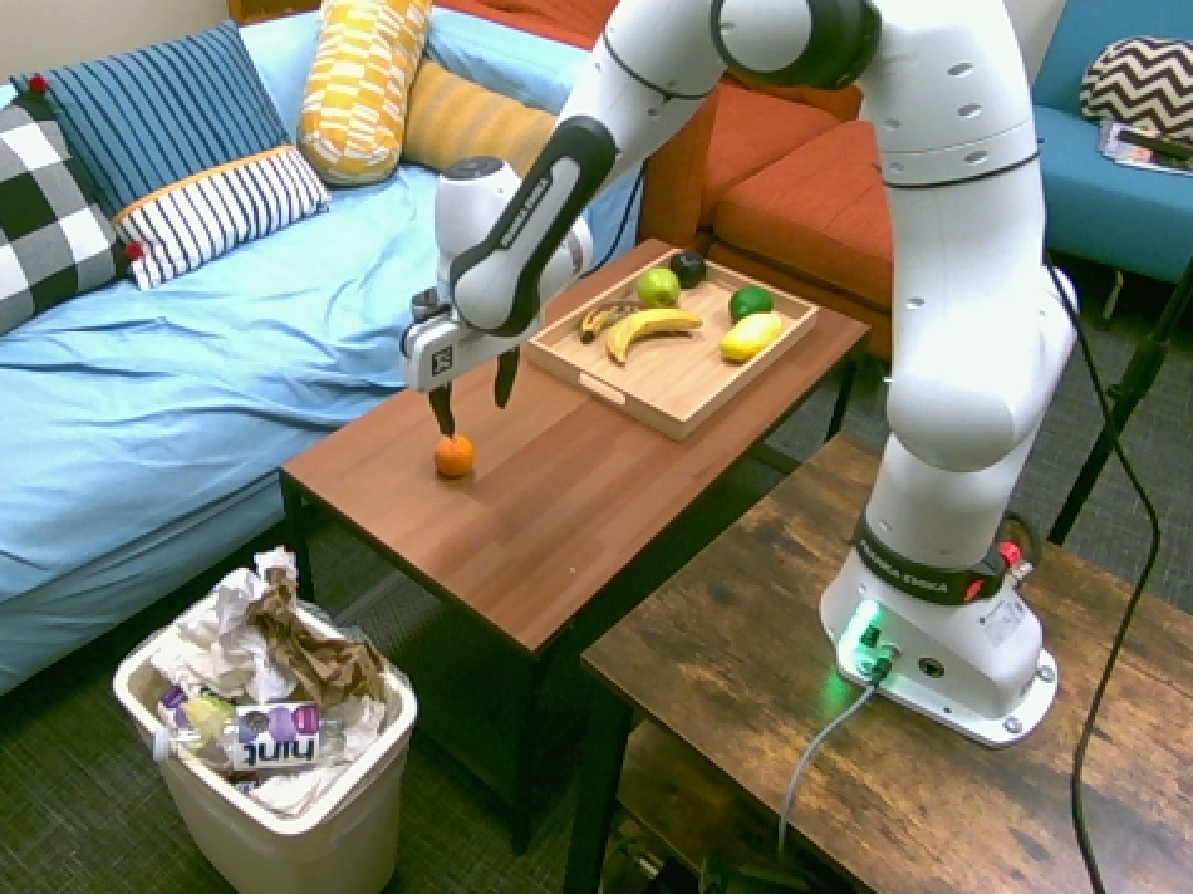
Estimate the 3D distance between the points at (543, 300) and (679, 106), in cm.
23.4
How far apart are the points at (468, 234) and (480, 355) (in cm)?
17.7
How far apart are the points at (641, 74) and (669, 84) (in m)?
0.03
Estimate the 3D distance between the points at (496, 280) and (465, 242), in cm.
12.2
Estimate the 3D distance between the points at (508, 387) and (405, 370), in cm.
17.0
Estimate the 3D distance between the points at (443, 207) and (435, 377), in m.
0.20
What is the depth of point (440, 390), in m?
1.17
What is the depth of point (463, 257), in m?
0.98
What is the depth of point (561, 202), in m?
0.90
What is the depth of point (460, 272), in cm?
98.2
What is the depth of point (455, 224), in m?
1.06
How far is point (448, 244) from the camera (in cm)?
107.9
